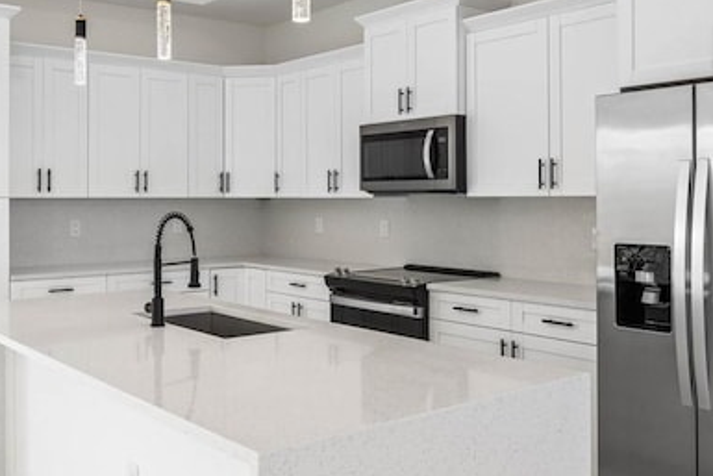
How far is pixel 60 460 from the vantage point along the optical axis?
120 inches

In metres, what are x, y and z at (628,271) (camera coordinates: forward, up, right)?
(3.06, -0.12, 1.00)

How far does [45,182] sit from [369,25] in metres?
2.23

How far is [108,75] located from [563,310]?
3.26 m

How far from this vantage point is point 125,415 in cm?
263

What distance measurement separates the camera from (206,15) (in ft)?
19.3

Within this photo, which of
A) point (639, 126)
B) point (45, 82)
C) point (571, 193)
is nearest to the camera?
point (639, 126)

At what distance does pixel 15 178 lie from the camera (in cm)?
468

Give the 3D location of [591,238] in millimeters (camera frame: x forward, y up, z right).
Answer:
(4099, 5, 1170)

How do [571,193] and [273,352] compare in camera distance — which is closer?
[273,352]

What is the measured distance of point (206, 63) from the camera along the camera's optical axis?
5.90 metres

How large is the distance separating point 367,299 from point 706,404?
1.95 metres

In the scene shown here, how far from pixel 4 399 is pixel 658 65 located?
3017 mm

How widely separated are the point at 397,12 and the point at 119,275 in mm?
2381

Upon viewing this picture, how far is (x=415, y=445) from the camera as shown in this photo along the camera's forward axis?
1744mm

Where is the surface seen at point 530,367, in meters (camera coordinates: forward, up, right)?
(2.21, -0.35, 0.46)

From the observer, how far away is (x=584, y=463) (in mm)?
2154

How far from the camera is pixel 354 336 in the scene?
2634mm

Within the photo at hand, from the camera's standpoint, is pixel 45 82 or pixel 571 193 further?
pixel 45 82

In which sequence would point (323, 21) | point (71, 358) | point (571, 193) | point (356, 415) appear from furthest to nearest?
point (323, 21) → point (571, 193) → point (71, 358) → point (356, 415)

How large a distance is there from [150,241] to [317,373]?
3.85 metres

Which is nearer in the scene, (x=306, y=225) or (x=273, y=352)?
(x=273, y=352)

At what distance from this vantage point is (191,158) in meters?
5.52
